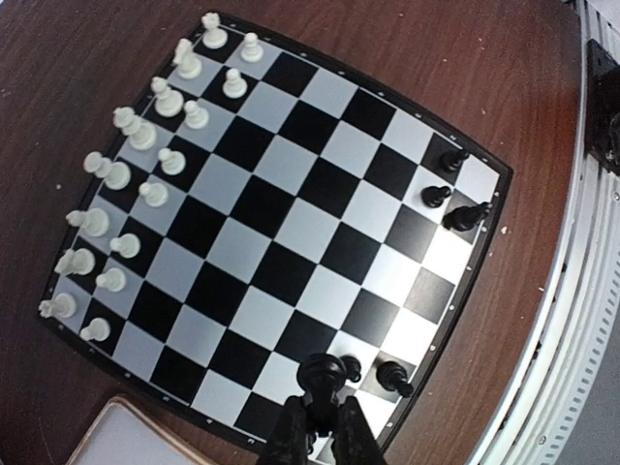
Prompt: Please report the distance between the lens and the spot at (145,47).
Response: About 8.6 inches

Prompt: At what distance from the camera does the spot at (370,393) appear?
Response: About 8.0 inches

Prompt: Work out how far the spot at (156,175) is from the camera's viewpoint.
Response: About 7.8 inches

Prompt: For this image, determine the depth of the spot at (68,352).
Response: About 7.7 inches

